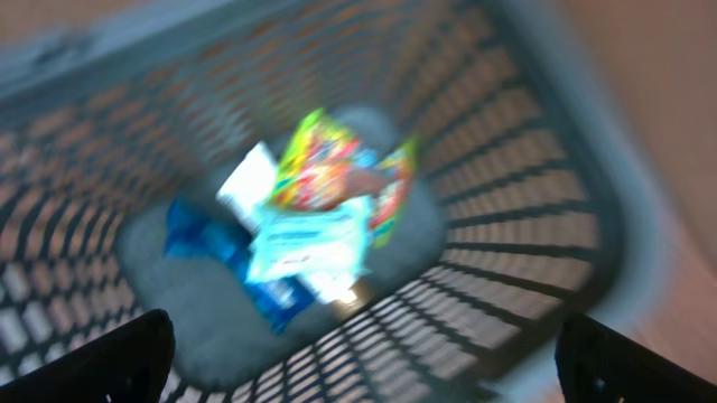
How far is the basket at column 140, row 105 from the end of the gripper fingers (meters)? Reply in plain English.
roughly 0.243 meters
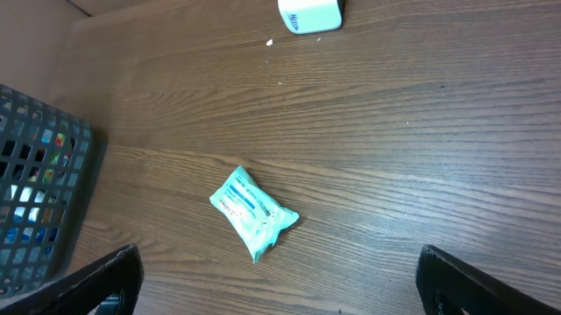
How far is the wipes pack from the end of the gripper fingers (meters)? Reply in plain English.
roughly 0.287 meters
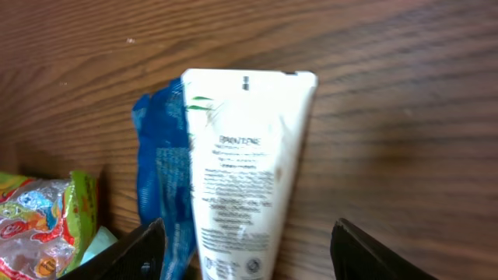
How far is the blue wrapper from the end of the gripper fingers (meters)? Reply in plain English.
roughly 0.102 meters
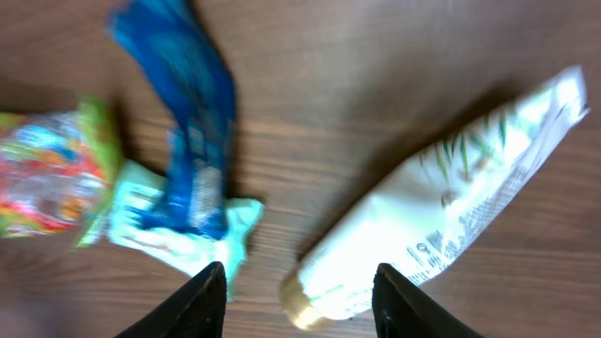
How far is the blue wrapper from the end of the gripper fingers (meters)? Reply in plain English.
roughly 0.162 meters
